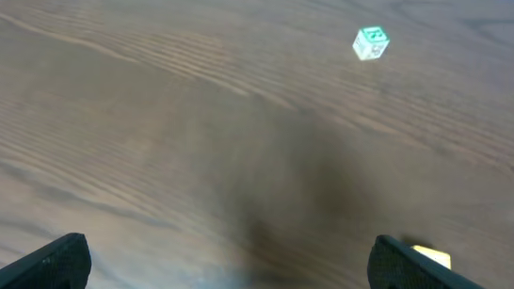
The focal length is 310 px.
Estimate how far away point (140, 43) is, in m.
0.43
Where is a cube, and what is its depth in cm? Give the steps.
Pixel: (371, 42)
Opposite edges: (371, 26), (371, 58)
Size in pixels = 58 - 26 = 32 px
Physical size ~ 4.1 cm
Depth = focal length * physical size / size in pixels = 310 * 4.1 / 32 = 39.7 cm
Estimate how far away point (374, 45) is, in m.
0.40
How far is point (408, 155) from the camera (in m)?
0.34
